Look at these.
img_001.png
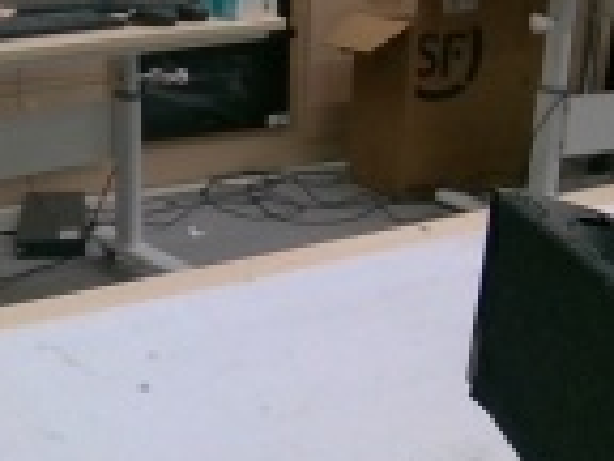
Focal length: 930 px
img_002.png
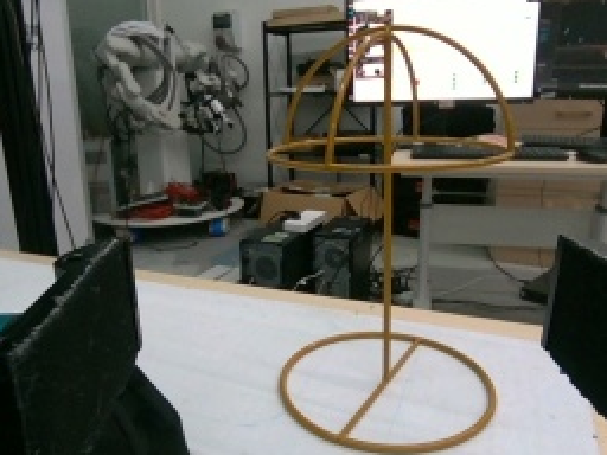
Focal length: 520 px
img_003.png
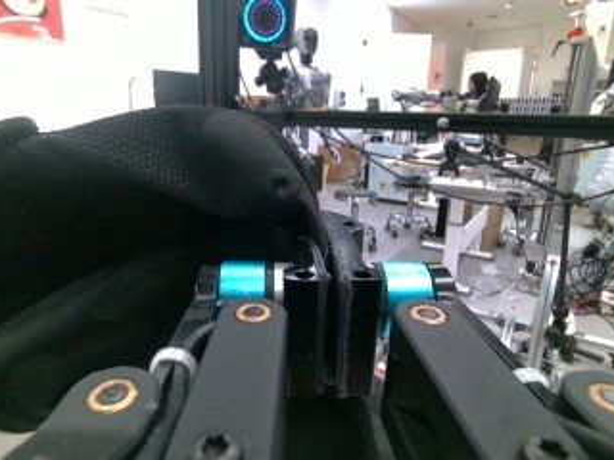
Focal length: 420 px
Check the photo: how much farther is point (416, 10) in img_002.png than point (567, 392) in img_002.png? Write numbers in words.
Four feet.
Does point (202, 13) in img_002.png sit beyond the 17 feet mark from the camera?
No.
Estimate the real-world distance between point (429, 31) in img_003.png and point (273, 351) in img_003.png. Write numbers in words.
Nineteen feet.
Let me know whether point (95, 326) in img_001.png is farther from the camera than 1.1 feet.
Yes.
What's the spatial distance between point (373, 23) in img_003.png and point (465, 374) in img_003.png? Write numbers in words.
Nineteen feet.
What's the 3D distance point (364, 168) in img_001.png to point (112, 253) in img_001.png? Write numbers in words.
Three feet.
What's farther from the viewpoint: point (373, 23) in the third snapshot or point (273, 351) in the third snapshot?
Point (373, 23) in the third snapshot.
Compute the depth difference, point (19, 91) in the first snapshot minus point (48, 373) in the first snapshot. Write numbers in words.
Seven feet.
